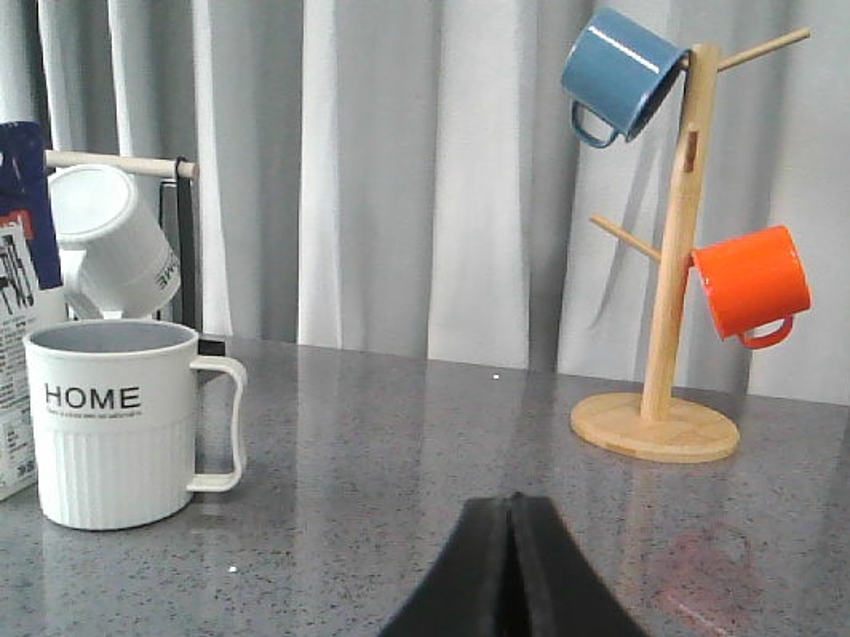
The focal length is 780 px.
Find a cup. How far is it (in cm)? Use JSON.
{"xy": [111, 422], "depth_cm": 39.6}
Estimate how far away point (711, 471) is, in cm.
56.0
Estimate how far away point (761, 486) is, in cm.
54.1
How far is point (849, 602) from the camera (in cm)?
40.4
